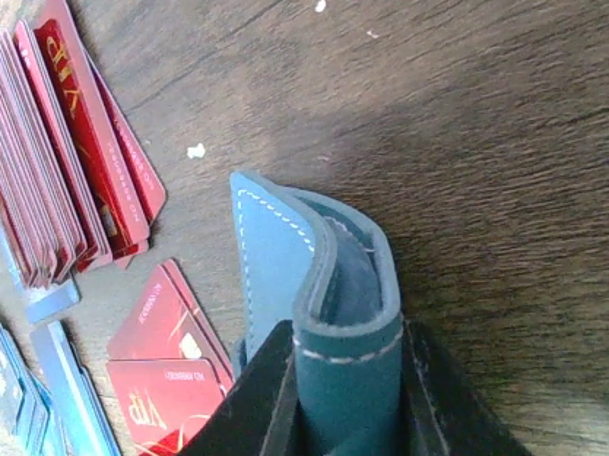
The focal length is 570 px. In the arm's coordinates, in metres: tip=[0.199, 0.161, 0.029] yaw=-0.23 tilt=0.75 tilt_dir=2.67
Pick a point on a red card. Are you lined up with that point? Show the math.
Red card: pixel (168, 398)
Spot straight below the gripper: (424, 307)
Offset right in the picture: about -0.103 m
Offset up in the picture: about -0.077 m
Picture right, in the arm's axes = (cos(yaw), sin(yaw)) = (cos(-0.23), sin(-0.23)) = (0.974, -0.228)
Picture up, in the arm's axes = (-sin(yaw), cos(yaw)) = (0.228, 0.974)
Move = offset right * picture right + offset up * picture up = -0.103 * (0.974, -0.228) + (-0.077) * (0.228, 0.974) = (-0.118, -0.052) m
Target = tip + move = (0.199, 0.161) + (-0.118, -0.052) = (0.081, 0.109) m
Length of the move = sqrt((-0.118)^2 + (-0.052)^2) = 0.129 m
Lined up (within 0.02 m)? 0.129 >= 0.02, so no
